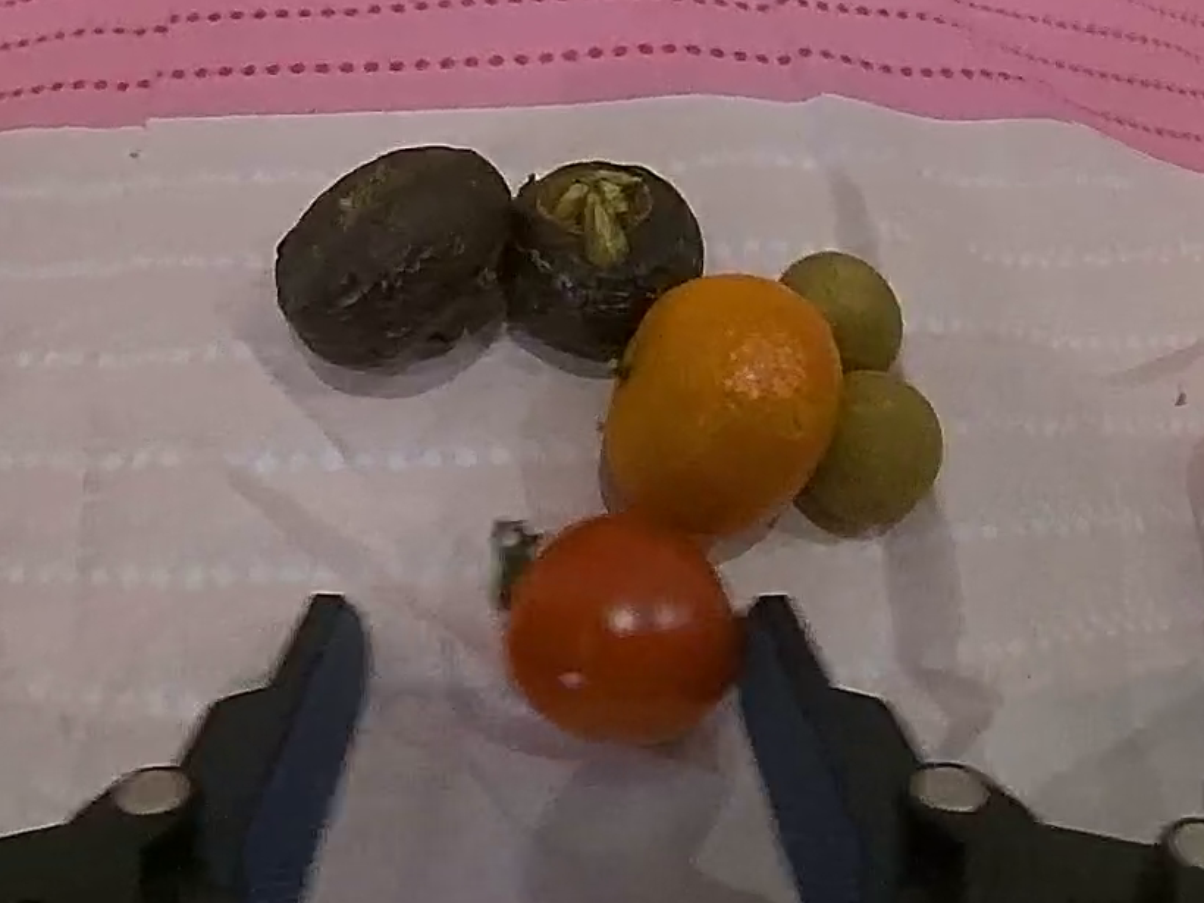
(1) If you tore the picture into two strips with a vertical tear separating the dark avocado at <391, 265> from the green fruit at <880, 463>, which strip would the green fruit at <880, 463> be on, the right or left strip?
a) right
b) left
Solution: a)
(2) Want the dark avocado closer to the image centre? Push it from which side, left or right?
a) right
b) left
Solution: b)
(3) If you convert top-origin pixel y to y-up coordinates using y' = height - y, which has the larger y', the red-orange tomato at <618, 615> or the dark avocado?
a) the dark avocado
b) the red-orange tomato
Solution: a)
(4) In image coordinates where y increases downward, which object has the smaller y value: the green fruit at <880, 463> or the dark avocado?
a) the dark avocado
b) the green fruit
Solution: a)
(5) If something struck the green fruit at <880, 463> on its right as seen in the photo, would the green fruit at <880, 463> move toward the edge or the middle of the frame?
a) the middle
b) the edge
Solution: a)
